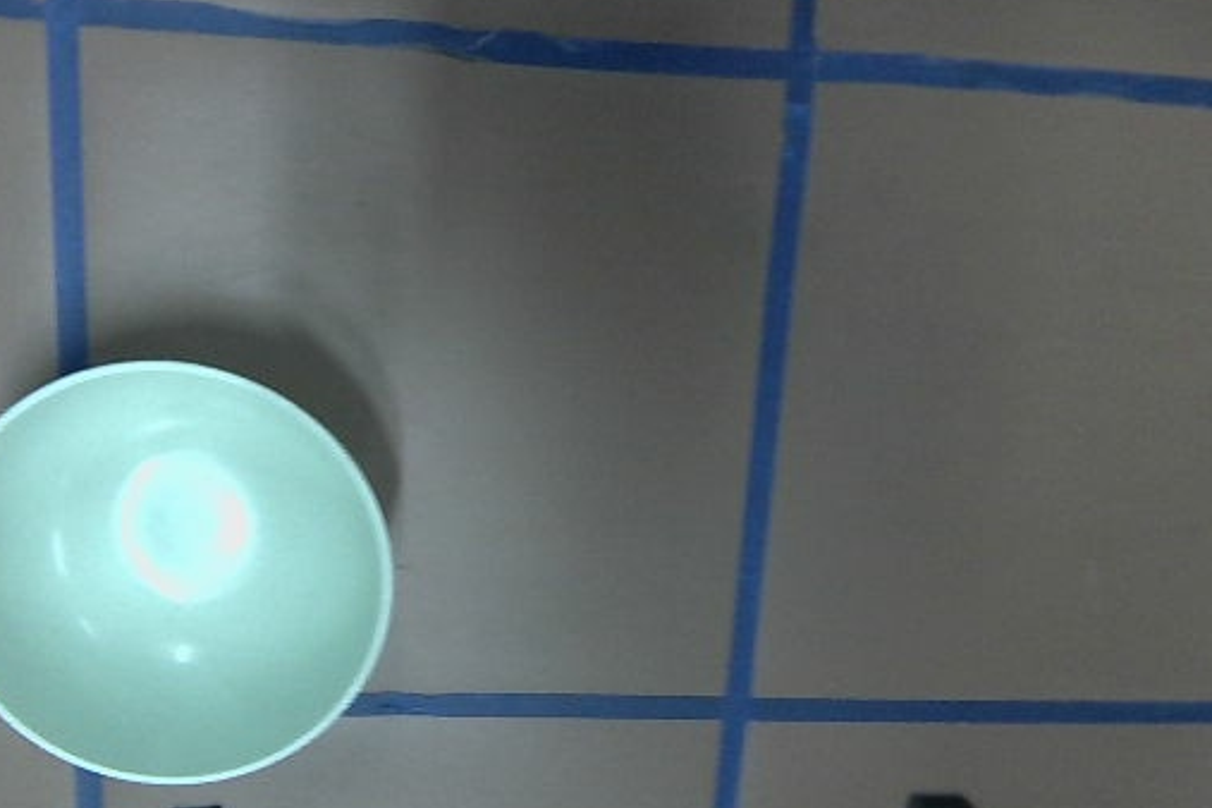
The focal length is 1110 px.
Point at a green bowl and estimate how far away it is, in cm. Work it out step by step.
Pixel: (166, 553)
Opposite edges: (162, 362), (162, 782)
Size in the image = 782 - 362 = 420 px
Real size ≈ 13.0 cm
Depth = focal length · real size / size in the image = 1110 · 13.0 / 420 = 34.4 cm
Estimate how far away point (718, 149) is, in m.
0.350
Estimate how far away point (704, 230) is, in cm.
35.5
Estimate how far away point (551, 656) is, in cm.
38.1
